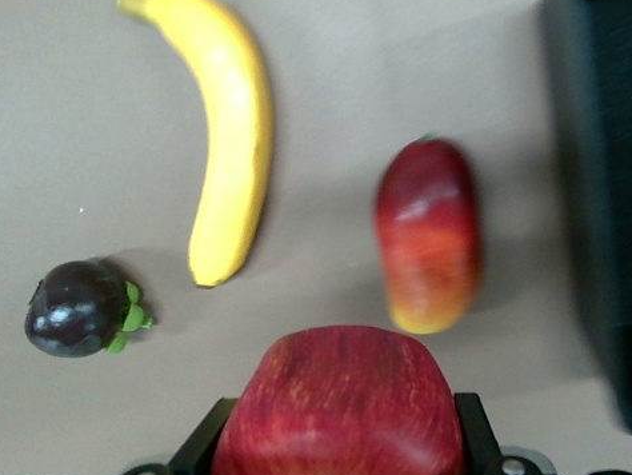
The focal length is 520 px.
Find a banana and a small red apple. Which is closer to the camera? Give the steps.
Banana: pixel (200, 28), depth ≈ 29.5 cm
Small red apple: pixel (340, 443), depth ≈ 11.4 cm
Depths: 11.4 < 29.5
Closer: small red apple
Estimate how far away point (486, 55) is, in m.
0.317
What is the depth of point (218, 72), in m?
0.295
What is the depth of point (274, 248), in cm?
35.6
